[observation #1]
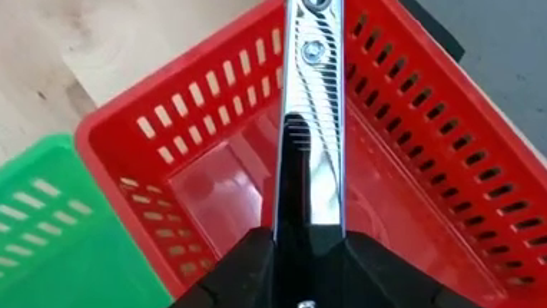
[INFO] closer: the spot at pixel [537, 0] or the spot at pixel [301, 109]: The spot at pixel [301, 109]
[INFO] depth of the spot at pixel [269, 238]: 97 mm
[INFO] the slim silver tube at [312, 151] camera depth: 102 mm
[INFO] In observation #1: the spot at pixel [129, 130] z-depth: 160 mm
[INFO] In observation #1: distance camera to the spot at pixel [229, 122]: 199 mm
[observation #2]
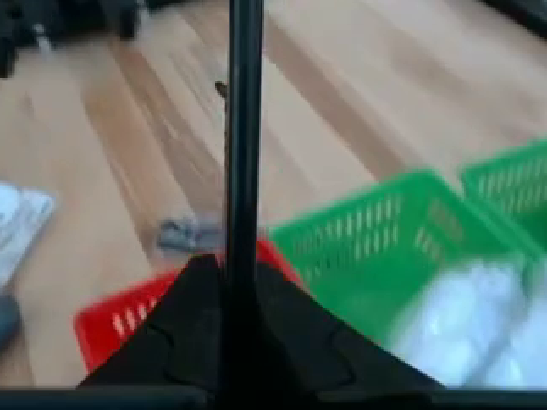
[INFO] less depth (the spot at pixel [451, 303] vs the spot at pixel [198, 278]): The spot at pixel [198, 278]
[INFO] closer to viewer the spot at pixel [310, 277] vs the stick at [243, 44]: The stick at [243, 44]
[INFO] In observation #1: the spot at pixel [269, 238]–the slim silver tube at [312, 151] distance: 21 mm
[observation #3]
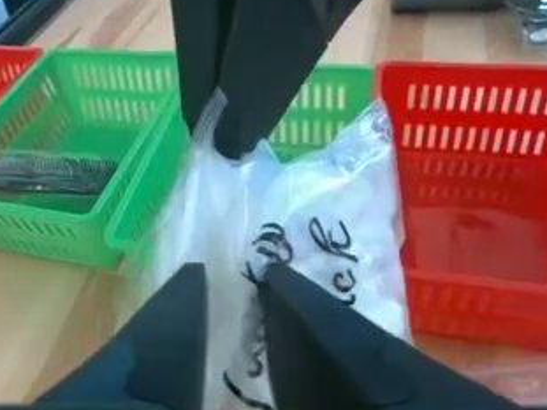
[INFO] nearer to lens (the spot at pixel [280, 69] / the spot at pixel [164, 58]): The spot at pixel [280, 69]
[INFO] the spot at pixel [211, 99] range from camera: 112 mm
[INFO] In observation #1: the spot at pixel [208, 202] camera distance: 195 mm
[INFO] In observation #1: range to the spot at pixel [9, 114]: 206 mm
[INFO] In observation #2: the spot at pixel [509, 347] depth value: 243 mm
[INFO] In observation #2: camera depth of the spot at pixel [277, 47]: 527 mm
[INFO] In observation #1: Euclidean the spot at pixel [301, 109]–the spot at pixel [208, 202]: 101 mm
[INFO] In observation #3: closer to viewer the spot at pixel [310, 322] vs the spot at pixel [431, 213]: The spot at pixel [310, 322]
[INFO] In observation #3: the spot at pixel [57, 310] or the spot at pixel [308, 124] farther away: The spot at pixel [308, 124]
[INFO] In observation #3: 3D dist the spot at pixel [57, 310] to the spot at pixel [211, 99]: 222 mm
